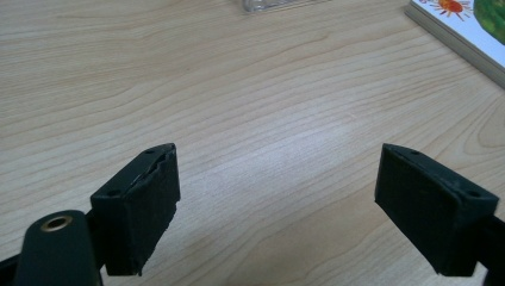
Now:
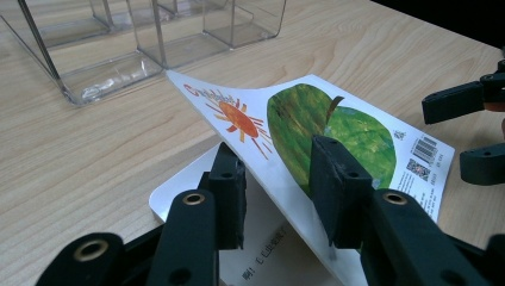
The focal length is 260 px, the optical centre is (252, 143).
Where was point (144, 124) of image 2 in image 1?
[302, 37]
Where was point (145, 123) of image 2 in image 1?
[303, 37]
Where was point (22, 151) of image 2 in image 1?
[209, 40]
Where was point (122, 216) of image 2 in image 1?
[290, 104]
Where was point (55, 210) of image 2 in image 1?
[239, 88]
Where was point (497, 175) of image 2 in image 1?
moved
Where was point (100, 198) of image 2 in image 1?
[272, 87]
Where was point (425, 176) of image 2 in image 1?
out of view
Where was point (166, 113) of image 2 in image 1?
[321, 32]
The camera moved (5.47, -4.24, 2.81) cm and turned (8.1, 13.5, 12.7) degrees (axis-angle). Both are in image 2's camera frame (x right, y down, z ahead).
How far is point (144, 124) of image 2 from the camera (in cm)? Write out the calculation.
In image 1: (302, 37)
Lens distortion: small
Corrected for the turn = (302, 37) rotated by (-8.1, -13.5, -12.7) degrees = (220, 77)
Parallax in x = 220 - 144 = 76 px
Pixels from centre = 220 - 252 = -32 px
Depth = (focal length * move right - pixels from centre * move ahead) / parallax = (260 * 5.47 - (-32) * 2.81) / 76 = (1422.2 - (-89.92)) / 76 = 1512.12 / 76 = 19.9 cm
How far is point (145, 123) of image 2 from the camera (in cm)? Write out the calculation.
In image 1: (303, 37)
Lens distortion: small
Corrected for the turn = (303, 37) rotated by (-8.1, -13.5, -12.7) degrees = (221, 77)
Parallax in x = 221 - 145 = 76 px
Pixels from centre = 221 - 252 = -31 px
Depth = (focal length * move right - pixels from centre * move ahead) / parallax = (260 * 5.47 - (-31) * 2.81) / 76 = (1422.2 - (-87.11)) / 76 = 1509.31 / 76 = 19.9 cm
